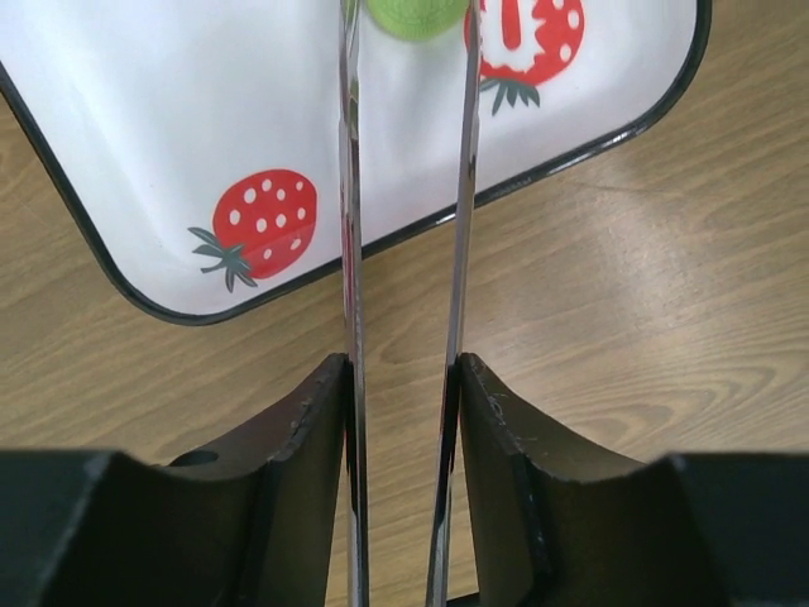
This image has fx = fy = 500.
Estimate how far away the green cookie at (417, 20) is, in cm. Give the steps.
Physical size ≈ 3.2 cm
Edge pixels: (377, 20), (458, 20)
Apparent size = 458 − 377 = 81 px
Distance = focal length × physical size ÷ apparent size = 500 × 3.2 ÷ 81 = 19.8 cm
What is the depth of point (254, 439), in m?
0.084
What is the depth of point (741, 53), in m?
0.192
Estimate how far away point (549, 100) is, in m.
0.198
